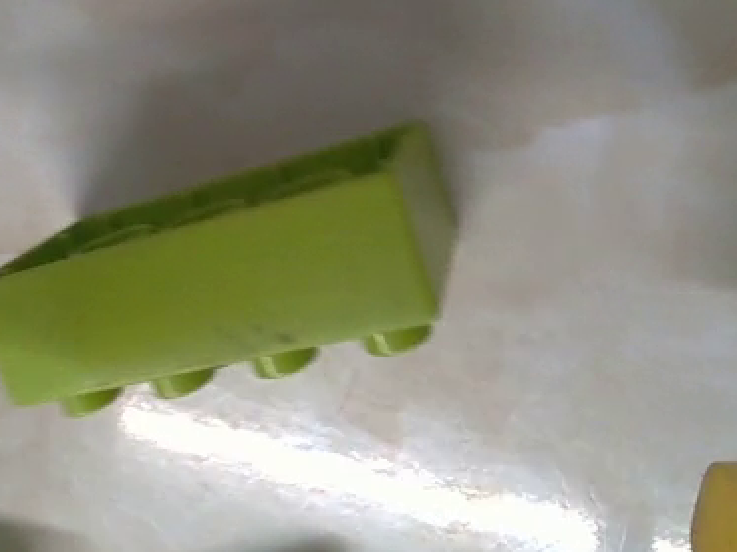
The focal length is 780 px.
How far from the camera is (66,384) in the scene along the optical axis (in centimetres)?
10.7

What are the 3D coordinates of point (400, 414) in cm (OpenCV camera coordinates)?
(0.5, 2.3, 13.6)

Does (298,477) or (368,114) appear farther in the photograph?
(298,477)

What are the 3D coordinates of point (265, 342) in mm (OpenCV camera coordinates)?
(-13, 8, 99)

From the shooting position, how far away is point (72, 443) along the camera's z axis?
5.98 inches

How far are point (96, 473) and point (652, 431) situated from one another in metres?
0.102

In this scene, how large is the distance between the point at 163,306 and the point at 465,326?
0.051 m

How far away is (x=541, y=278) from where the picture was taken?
4.84 inches

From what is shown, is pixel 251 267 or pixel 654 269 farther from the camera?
pixel 654 269

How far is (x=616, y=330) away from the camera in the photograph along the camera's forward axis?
0.124 m

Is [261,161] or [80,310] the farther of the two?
[261,161]

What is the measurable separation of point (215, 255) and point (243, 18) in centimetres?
4.2

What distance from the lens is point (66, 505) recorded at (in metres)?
0.158

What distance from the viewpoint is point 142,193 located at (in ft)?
0.425

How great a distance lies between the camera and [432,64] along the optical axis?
113 millimetres

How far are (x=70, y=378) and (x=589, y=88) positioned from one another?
0.083 meters

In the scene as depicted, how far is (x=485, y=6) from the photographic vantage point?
0.109m

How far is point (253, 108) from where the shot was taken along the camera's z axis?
12.0 centimetres

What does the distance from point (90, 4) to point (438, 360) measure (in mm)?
80

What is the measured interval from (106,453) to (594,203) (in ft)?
0.332

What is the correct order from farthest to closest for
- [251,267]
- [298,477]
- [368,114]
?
[298,477]
[368,114]
[251,267]

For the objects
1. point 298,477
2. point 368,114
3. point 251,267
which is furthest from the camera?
point 298,477

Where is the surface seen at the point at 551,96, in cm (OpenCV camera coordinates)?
(2.6, -2.6, 11.2)
